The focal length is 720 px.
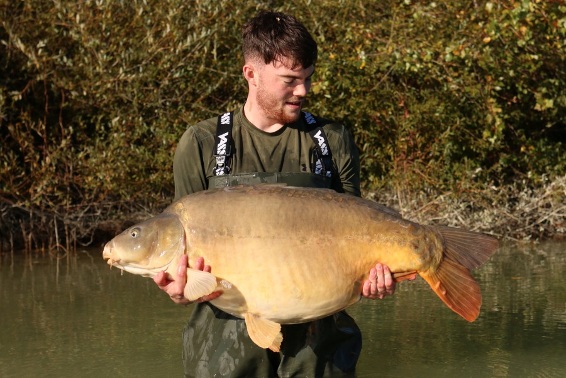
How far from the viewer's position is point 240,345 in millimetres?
3363

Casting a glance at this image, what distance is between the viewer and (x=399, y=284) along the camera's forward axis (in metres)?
6.64

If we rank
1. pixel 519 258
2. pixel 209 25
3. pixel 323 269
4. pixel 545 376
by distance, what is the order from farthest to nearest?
pixel 209 25 > pixel 519 258 > pixel 545 376 > pixel 323 269

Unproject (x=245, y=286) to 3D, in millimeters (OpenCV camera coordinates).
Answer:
(-152, 393, 2918)

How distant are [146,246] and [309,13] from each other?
679cm

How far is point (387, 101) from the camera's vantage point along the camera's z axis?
8.69 m

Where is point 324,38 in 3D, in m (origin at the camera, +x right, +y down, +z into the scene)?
(0.52, -1.87, 9.00)

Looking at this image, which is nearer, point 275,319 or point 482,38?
point 275,319

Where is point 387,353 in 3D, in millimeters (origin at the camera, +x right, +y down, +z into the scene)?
(626, 986, 4336)

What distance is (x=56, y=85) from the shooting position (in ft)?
28.3

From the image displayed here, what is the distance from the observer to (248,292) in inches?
115

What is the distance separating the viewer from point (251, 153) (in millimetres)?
3443

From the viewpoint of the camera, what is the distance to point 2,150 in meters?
8.57

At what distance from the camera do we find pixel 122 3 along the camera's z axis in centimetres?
868

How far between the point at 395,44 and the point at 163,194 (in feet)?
11.4

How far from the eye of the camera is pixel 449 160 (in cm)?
852

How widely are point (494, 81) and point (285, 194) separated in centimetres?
566

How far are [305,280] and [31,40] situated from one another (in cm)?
695

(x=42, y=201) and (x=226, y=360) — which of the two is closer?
(x=226, y=360)

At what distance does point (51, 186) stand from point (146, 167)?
1.13m

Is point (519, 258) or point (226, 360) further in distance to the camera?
point (519, 258)

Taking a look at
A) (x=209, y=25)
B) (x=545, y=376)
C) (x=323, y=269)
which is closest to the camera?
(x=323, y=269)

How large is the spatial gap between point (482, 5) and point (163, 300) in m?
5.09
